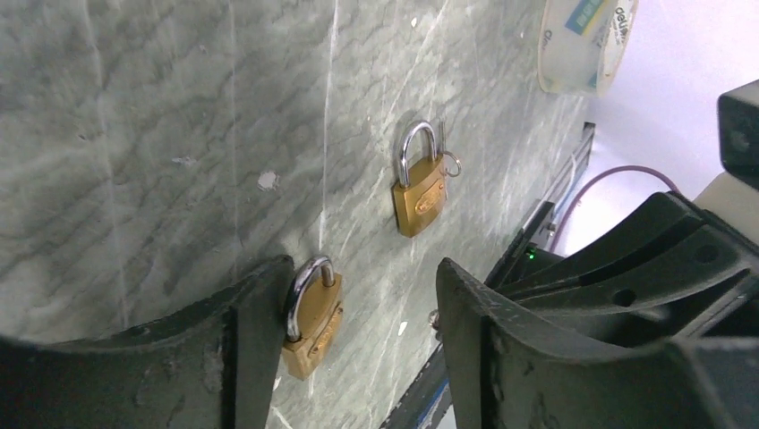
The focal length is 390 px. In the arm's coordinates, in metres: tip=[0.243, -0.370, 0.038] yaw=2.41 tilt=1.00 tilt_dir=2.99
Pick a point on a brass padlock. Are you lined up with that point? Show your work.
Brass padlock: at (314, 303)
Going straight down, the gripper lands at: (316, 243)
Offset right in the image: about -0.011 m
Offset up in the image: about -0.021 m
Image right, in the arm's axes = (cos(yaw), sin(yaw)) = (cos(2.41), sin(2.41)) = (-0.744, 0.668)
Image up, in the arm's axes = (-sin(yaw), cos(yaw)) = (-0.668, -0.744)
Move = offset right * image right + offset up * image up = -0.011 * (-0.744, 0.668) + (-0.021) * (-0.668, -0.744) = (0.022, 0.008) m
New position = tip + move = (0.243, -0.370) + (0.022, 0.008) = (0.265, -0.362) m
Length of the move = sqrt(0.022^2 + 0.008^2) = 0.023 m
Lined up (within 0.02 m)? 0.023 >= 0.02, so no
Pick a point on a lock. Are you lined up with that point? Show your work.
Lock: at (420, 192)
Going straight down, the gripper lands at: (316, 243)
Offset right in the image: about 0.061 m
Offset up in the image: about 0.008 m
Image right, in the arm's axes = (cos(yaw), sin(yaw)) = (cos(2.41), sin(2.41)) = (-0.744, 0.668)
Image up, in the arm's axes = (-sin(yaw), cos(yaw)) = (-0.668, -0.744)
Move = offset right * image right + offset up * image up = 0.061 * (-0.744, 0.668) + 0.008 * (-0.668, -0.744) = (-0.051, 0.035) m
New position = tip + move = (0.243, -0.370) + (-0.051, 0.035) = (0.192, -0.335) m
Length of the move = sqrt((-0.051)^2 + 0.035^2) = 0.062 m
Lined up (within 0.02 m)? 0.062 >= 0.02, so no
